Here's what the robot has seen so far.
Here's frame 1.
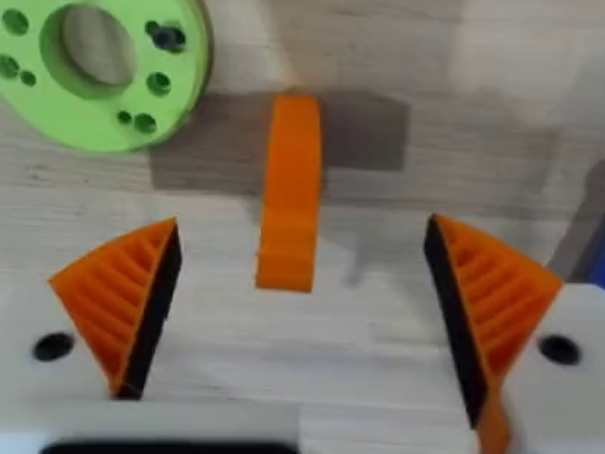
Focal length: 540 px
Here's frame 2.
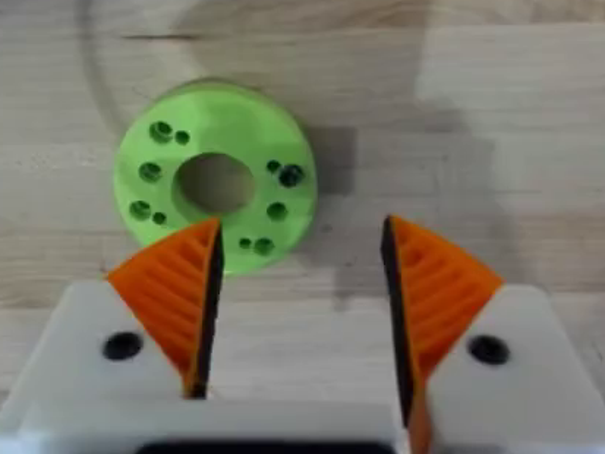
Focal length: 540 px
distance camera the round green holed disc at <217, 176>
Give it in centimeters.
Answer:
24.9
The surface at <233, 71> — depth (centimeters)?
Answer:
22.7
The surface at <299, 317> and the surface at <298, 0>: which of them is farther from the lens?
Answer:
surface at <299, 317>
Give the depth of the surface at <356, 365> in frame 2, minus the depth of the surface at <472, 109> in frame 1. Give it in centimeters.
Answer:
6.8
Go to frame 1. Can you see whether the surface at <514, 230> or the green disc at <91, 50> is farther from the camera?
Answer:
surface at <514, 230>
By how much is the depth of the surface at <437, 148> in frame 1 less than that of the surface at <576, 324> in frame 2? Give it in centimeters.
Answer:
4.9
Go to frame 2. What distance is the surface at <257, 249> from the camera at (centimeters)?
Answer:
24.9
